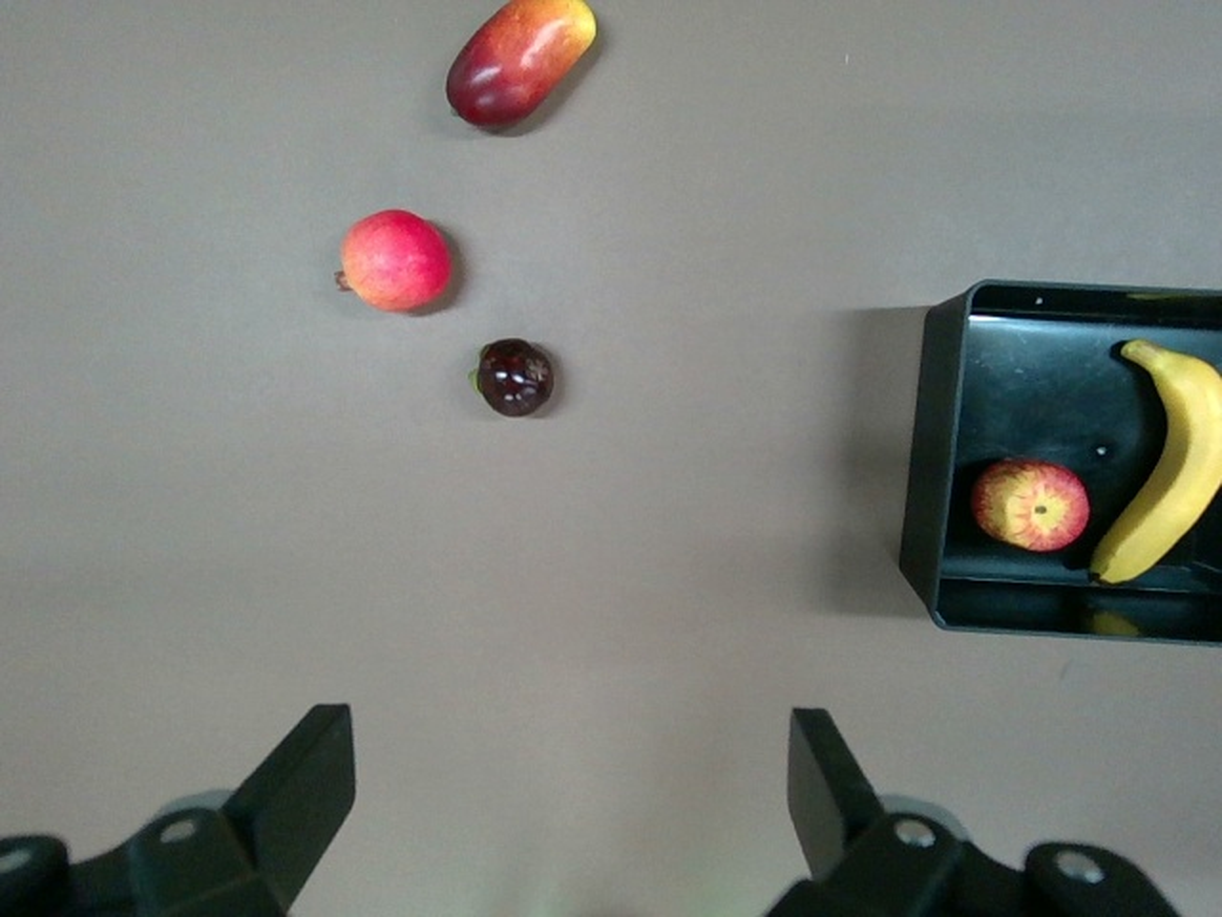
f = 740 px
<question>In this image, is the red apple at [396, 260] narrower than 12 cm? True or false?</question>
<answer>true</answer>
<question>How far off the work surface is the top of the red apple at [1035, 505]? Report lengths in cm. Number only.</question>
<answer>6.8</answer>
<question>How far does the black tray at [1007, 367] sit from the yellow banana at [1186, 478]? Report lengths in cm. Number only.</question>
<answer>15.0</answer>
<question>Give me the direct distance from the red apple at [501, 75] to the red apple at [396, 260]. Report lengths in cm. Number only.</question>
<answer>15.2</answer>
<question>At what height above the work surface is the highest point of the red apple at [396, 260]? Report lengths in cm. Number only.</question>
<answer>6.8</answer>
